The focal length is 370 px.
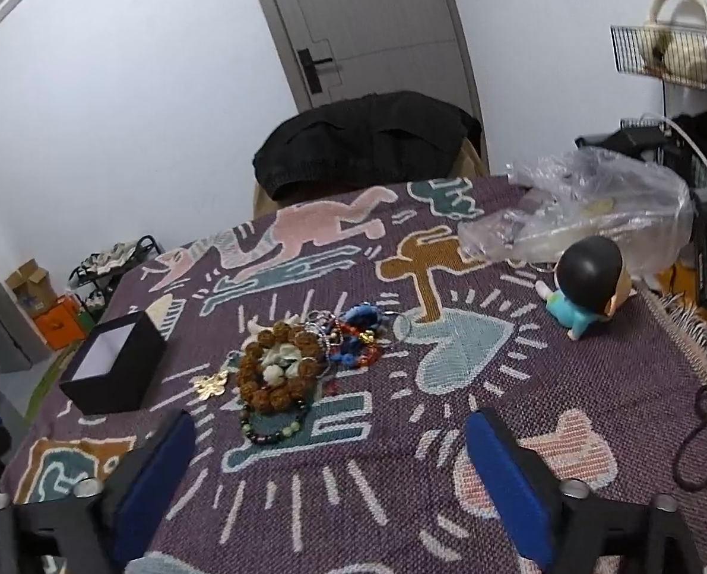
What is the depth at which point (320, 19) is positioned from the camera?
135.8 cm

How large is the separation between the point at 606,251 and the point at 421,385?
7.33 inches

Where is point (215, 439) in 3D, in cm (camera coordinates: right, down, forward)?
(-12.0, 13.3, 28.6)

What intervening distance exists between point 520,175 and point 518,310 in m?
0.20

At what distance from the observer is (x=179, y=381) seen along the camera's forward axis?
364mm

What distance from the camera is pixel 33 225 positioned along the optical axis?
5.610ft

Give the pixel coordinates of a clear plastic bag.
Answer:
(585,206)

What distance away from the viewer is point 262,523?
0.21 meters

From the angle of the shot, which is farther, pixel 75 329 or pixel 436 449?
pixel 75 329

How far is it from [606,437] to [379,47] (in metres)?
1.76

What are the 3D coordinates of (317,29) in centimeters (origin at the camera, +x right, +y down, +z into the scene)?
(-14.3, -119.5, 138.4)

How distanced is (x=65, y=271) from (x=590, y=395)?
2.74 metres

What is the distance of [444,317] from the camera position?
0.35 meters

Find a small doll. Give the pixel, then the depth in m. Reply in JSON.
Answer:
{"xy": [585, 289], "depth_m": 0.243}

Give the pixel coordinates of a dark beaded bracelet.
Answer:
[273,426]

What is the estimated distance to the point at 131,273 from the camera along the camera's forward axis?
643mm

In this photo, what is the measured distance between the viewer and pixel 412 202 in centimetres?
55.9

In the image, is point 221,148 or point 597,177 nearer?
point 597,177

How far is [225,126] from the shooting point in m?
1.61

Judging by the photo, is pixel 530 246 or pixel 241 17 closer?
pixel 530 246
